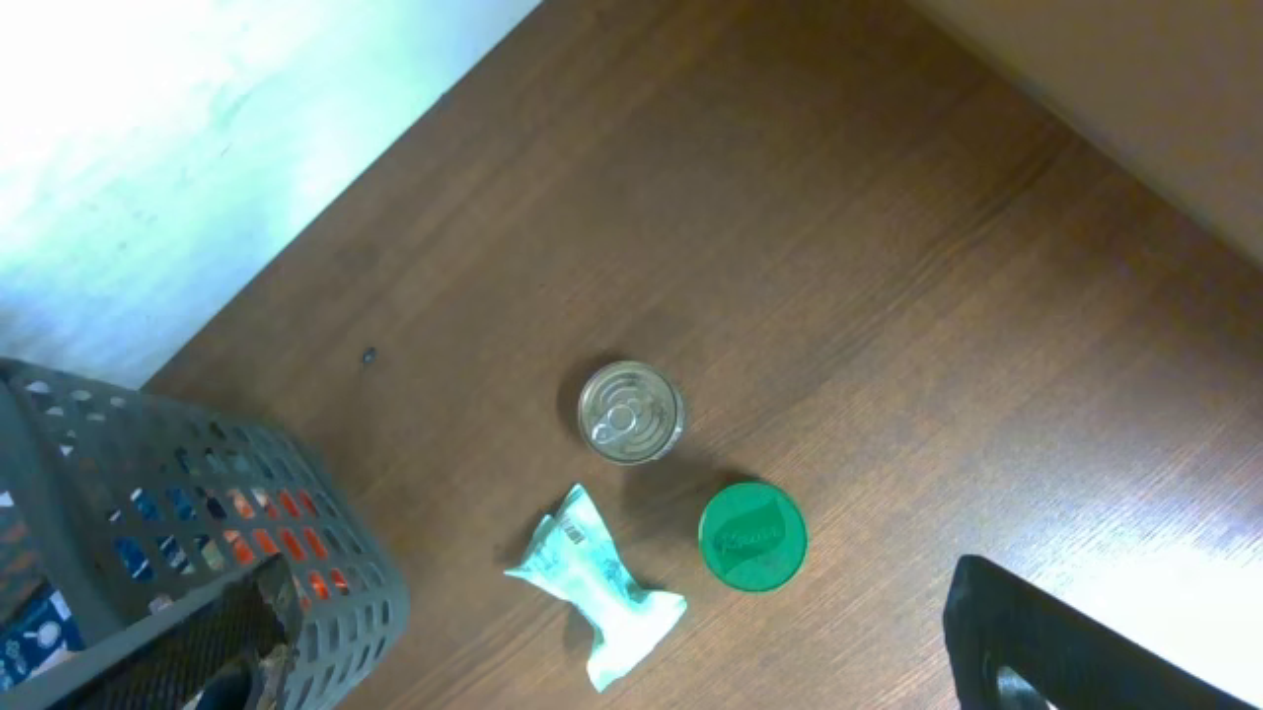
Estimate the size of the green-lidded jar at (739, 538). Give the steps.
Real span ≈ 6.5 cm
Edge pixels: (699, 538), (808, 538)
Apparent span = 808 − 699 = 109 px
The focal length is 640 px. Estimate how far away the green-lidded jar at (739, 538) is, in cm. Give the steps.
Depth = focal length × real span / apparent span = 640 × 6.5 / 109 = 38.2 cm
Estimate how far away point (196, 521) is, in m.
0.345
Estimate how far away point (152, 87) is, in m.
0.420
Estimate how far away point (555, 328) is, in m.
0.528
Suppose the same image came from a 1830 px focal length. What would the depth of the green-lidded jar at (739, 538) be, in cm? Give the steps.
Depth = focal length × real span / apparent span = 1830 × 6.5 / 109 = 109.1 cm
